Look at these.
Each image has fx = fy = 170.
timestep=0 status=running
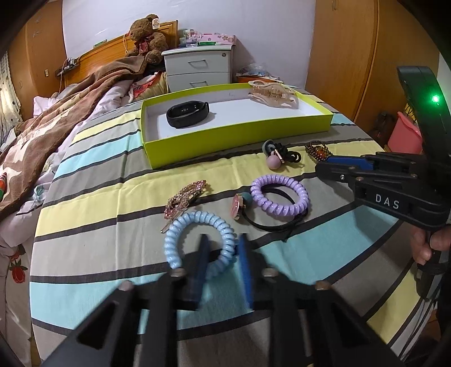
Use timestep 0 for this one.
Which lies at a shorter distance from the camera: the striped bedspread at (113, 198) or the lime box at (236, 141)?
The striped bedspread.
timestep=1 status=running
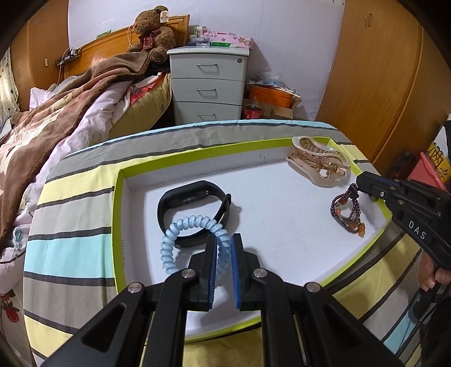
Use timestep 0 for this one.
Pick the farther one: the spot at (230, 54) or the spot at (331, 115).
The spot at (230, 54).
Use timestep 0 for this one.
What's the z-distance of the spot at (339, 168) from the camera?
Approximately 13.7 cm.
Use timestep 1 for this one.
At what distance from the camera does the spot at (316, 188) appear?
Approximately 19.1 cm.
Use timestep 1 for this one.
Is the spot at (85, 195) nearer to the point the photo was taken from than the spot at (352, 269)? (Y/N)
N.
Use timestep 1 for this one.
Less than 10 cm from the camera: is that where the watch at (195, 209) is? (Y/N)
N.
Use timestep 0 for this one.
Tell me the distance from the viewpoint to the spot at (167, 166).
Approximately 17.9 cm.
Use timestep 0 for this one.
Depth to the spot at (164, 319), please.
Approximately 4.8 cm.
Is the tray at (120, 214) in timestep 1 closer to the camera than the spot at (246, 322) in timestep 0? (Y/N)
N.
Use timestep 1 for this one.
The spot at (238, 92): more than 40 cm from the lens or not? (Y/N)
Y.
